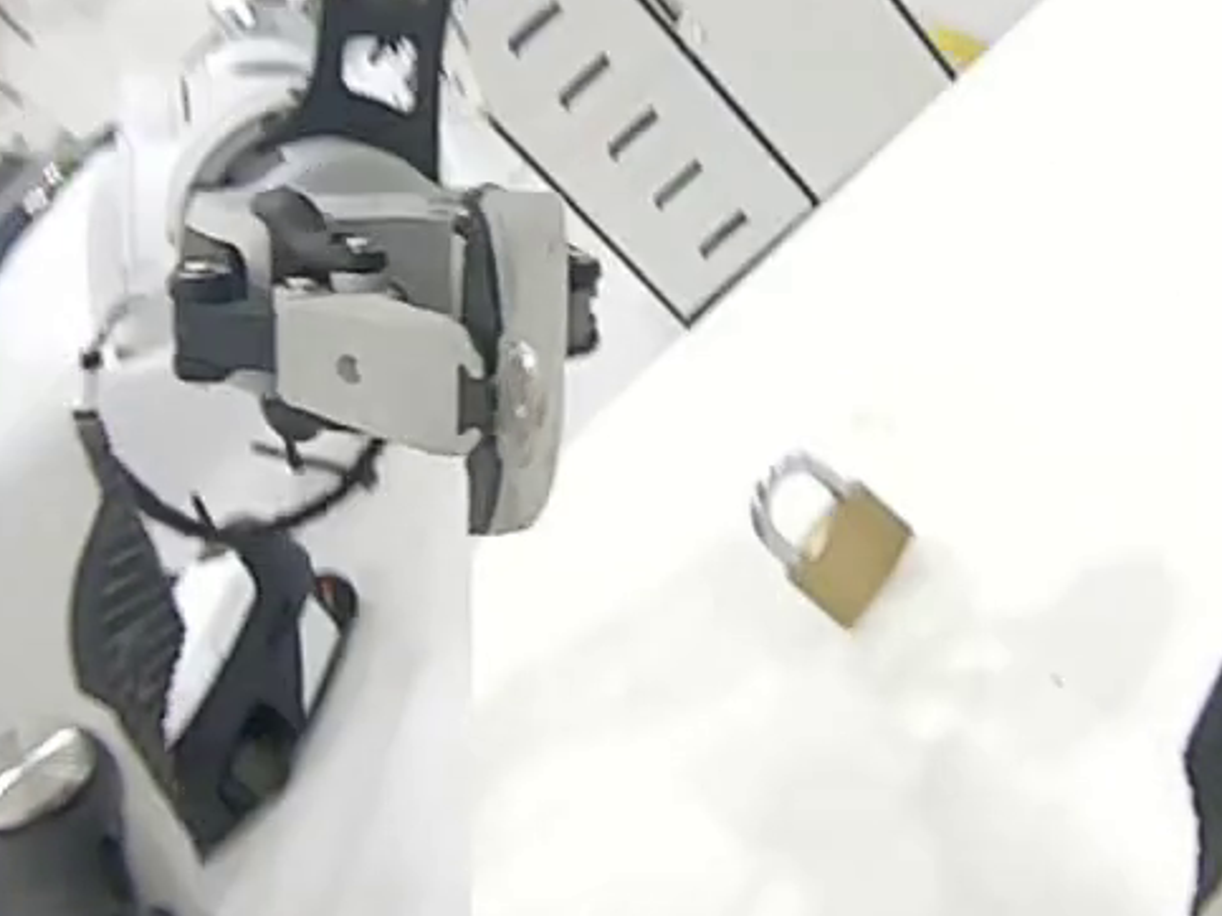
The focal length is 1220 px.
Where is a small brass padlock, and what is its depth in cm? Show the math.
Pixel: (836, 542)
Endpoints: (766, 470), (884, 588)
Size in the image = sqrt((884 - 766)^2 + (588 - 470)^2) = 167 px
Actual size ≈ 6.0 cm
Distance from the camera = focal length * actual size / size in the image = 1220 * 6.0 / 167 = 43.8 cm
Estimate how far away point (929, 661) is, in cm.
39.5
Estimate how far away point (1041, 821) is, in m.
0.323
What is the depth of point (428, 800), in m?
1.656
